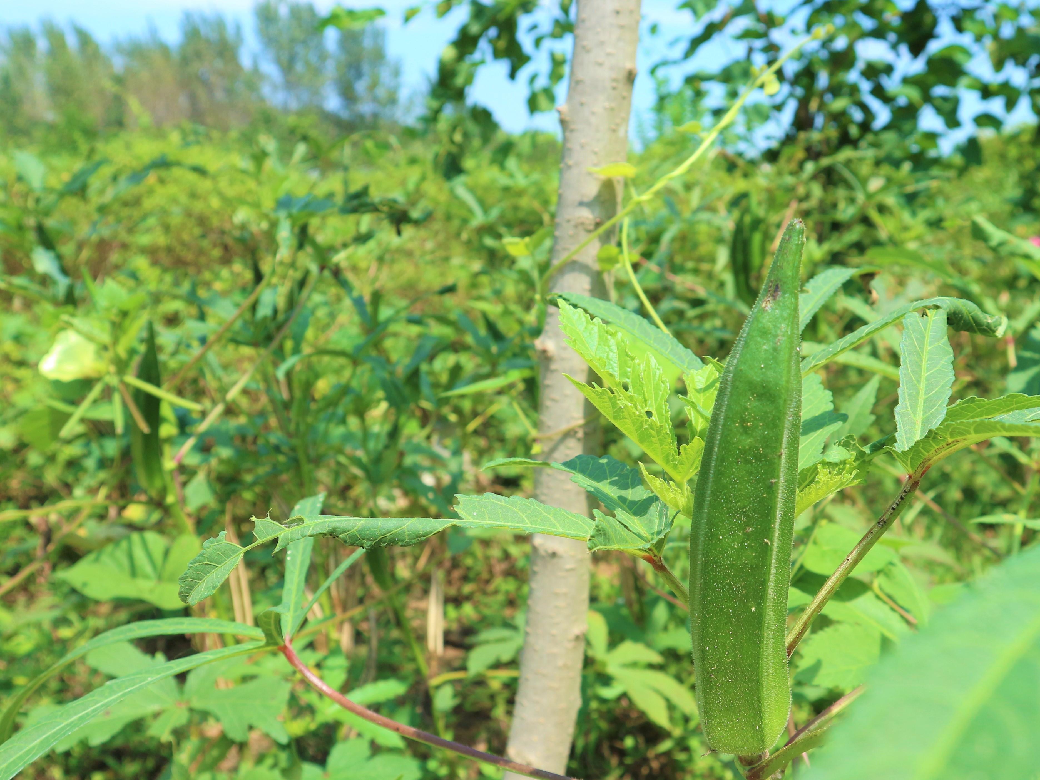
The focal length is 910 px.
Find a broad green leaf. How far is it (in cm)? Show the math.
Location: (112, 640)
Opposite edges: (1, 713), (257, 628)
Span in pixels = √((257 - 1)² + (713 - 628)²) = 270 px
Actual span ≈ 8.8 cm
Distance = focal length · actual span / span in pixels = 910 · 8.8 / 270 = 29.7 cm
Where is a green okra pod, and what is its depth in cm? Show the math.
Location: (747, 519)
Opposite edges: (728, 751), (795, 221)
Span in pixels = √((795 - 728)² + (751 - 221)²) = 534 px
Actual span ≈ 12.9 cm
Distance = focal length · actual span / span in pixels = 910 · 12.9 / 534 = 22.0 cm
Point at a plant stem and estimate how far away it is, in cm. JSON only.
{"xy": [500, 761], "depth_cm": 27.2}
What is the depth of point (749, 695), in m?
0.228
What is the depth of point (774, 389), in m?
0.211
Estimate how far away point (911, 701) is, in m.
0.137
